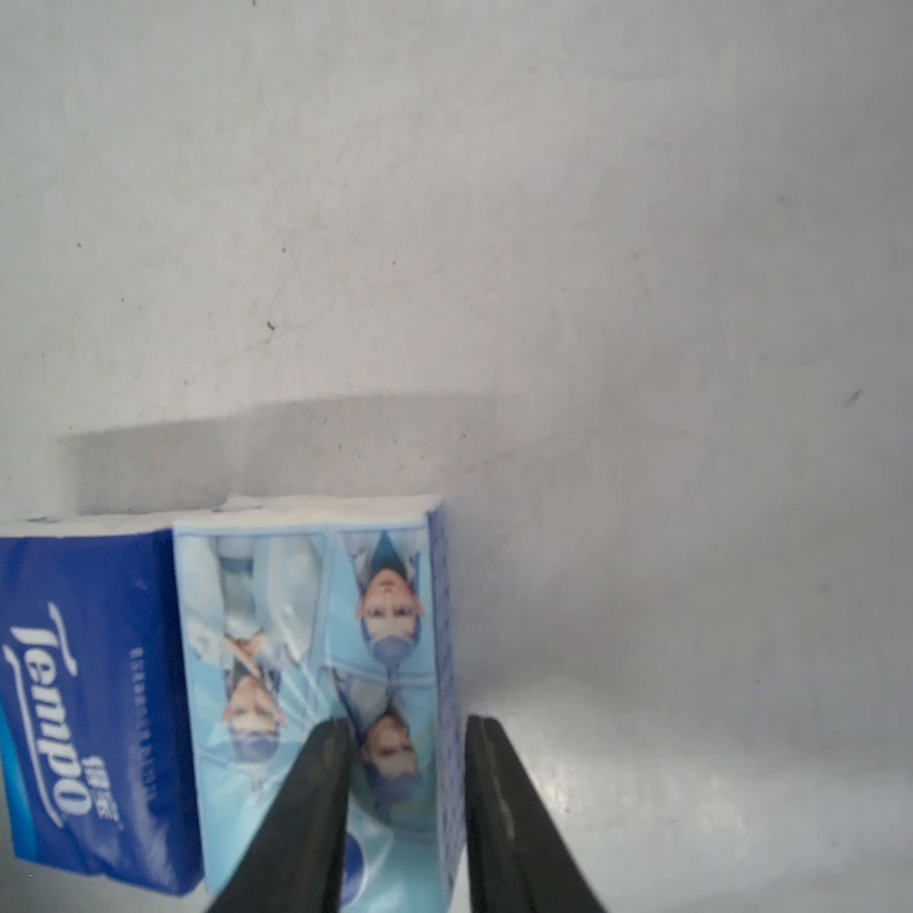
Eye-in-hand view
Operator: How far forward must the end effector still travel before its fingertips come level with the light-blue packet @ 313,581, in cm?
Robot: Approx. 1.0 cm.
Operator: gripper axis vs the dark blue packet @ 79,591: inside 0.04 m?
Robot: No
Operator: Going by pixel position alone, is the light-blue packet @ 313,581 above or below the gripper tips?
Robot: The light-blue packet @ 313,581 appears above the gripper tips in the photo.
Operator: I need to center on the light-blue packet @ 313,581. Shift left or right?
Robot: Left, I think.
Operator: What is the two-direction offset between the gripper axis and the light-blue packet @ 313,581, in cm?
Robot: Go 1.7 cm left and 2.8 cm up.
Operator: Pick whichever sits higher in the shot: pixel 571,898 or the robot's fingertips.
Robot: The robot's fingertips are higher in the shot.
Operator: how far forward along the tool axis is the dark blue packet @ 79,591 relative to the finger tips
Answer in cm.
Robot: I'd say 2.0 cm.
